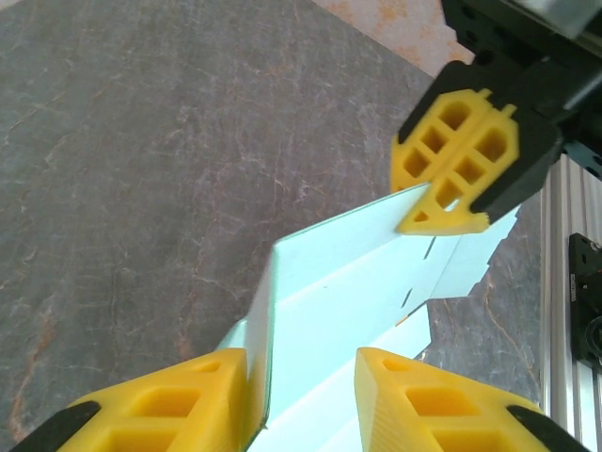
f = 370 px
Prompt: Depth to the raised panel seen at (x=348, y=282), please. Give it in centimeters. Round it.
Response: 17

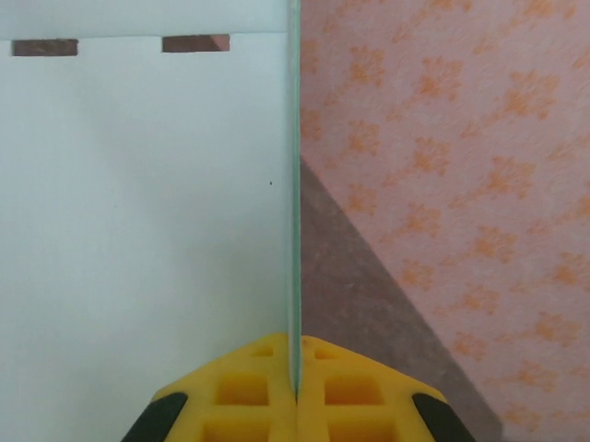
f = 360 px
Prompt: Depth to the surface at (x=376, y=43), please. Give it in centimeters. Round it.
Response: 44

